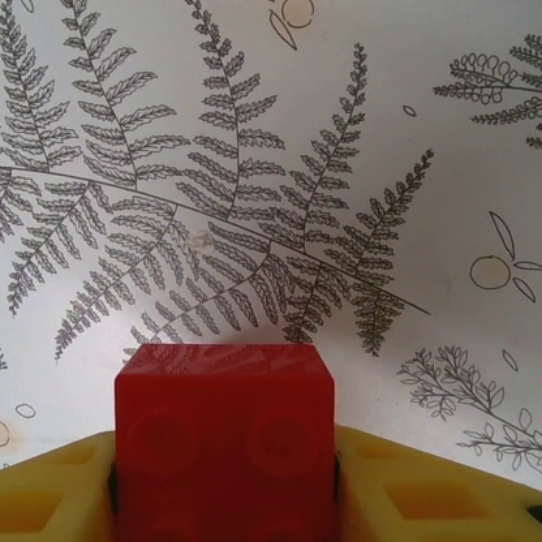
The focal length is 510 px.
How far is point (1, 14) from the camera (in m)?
0.130
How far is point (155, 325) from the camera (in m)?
0.136
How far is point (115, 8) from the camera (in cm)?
12.3
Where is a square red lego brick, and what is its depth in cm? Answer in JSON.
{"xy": [224, 427], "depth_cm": 7.7}
